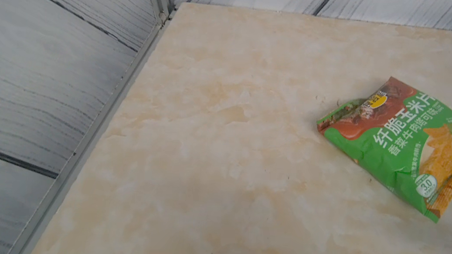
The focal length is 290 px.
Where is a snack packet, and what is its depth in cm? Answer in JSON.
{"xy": [419, 148], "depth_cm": 27.9}
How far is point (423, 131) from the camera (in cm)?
28.9
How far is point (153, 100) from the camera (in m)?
0.386
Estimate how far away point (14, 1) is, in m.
0.299
